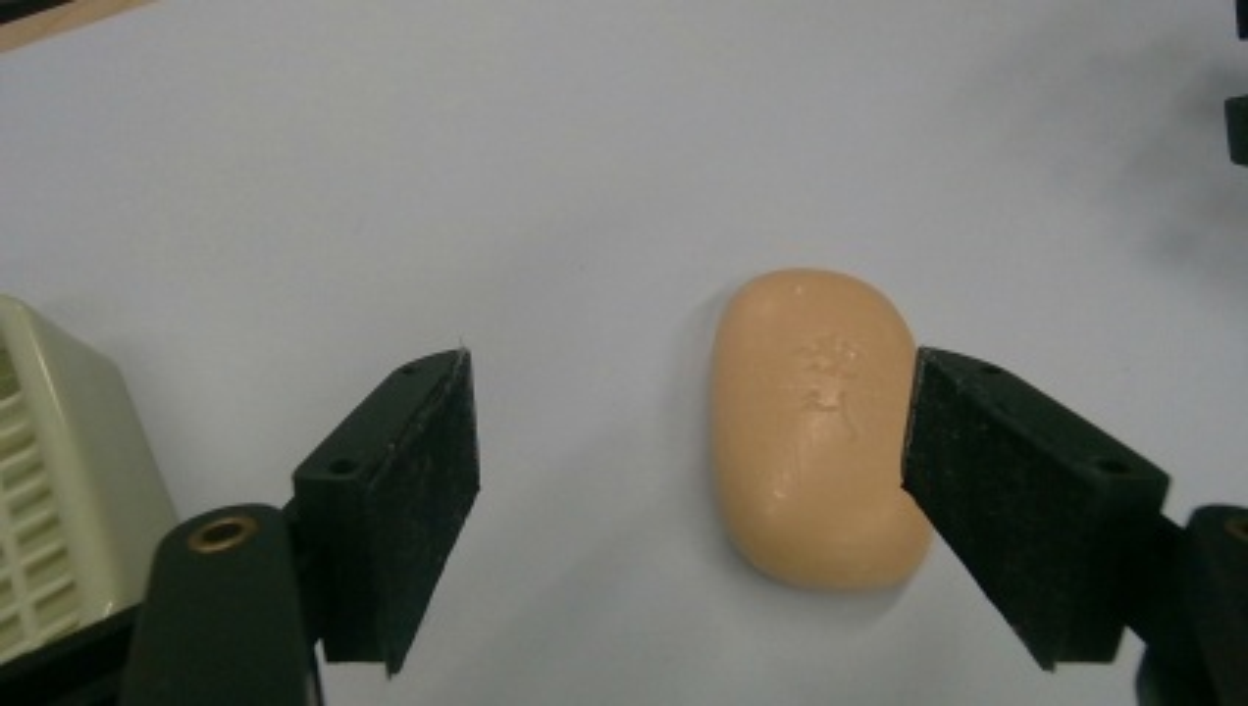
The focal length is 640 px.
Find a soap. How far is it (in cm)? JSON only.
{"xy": [816, 428], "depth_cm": 15.3}
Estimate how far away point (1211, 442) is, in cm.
18.0
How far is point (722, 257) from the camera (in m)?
0.216
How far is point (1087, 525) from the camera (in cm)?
6.6
